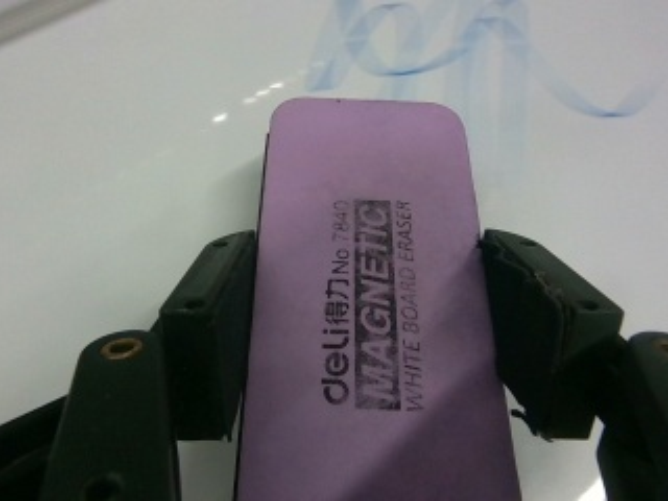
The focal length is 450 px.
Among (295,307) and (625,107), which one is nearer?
(295,307)

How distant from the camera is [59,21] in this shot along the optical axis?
0.176 meters

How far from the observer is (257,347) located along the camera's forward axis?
3.18 inches

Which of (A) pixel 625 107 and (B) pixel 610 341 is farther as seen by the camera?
(A) pixel 625 107

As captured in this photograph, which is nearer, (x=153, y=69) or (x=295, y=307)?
(x=295, y=307)

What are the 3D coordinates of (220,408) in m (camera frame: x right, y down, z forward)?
(-0.018, 0.025, 0.072)

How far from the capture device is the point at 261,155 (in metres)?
0.148

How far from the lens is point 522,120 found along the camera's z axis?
156mm

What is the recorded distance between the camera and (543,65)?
16.8cm

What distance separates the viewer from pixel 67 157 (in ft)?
0.484

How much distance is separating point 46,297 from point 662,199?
0.187m

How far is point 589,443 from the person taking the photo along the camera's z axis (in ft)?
0.361

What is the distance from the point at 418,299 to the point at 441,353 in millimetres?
11

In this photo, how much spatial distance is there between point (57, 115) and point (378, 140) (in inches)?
4.77

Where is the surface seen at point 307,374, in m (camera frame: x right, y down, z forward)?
(-0.005, 0.022, 0.079)

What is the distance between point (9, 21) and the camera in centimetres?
17.6

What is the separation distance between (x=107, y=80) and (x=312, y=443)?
15.1 cm

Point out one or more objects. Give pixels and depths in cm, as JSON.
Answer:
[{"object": "partly smeared scribble", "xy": [466, 53], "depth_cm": 17.0}]
